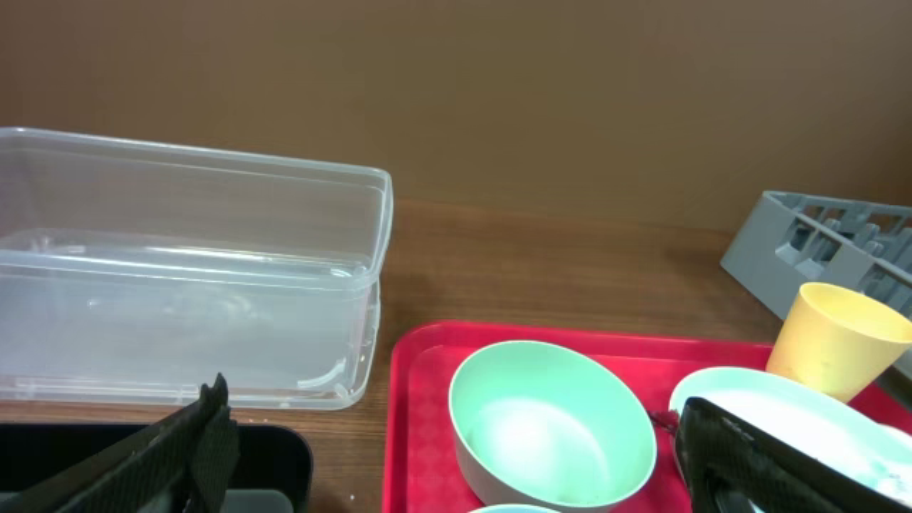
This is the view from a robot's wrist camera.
Moving the empty bowl near [553, 425] over to the tub near [187, 271] requires a horizontal shift in the frame to the left.
The answer for where the tub near [187, 271] is vertically in the image relative to the empty bowl near [553, 425] is up.
